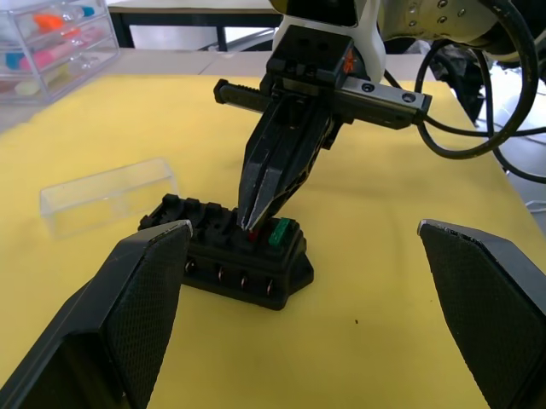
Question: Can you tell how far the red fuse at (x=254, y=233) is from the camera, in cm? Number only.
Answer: 17.1

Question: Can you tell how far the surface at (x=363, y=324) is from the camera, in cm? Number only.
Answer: 16.1

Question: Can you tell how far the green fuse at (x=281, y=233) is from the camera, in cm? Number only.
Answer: 17.0

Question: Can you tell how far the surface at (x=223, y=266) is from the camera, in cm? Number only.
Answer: 16.8

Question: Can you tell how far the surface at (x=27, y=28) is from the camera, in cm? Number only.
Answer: 44.9

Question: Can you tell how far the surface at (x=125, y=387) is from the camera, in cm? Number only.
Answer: 6.2

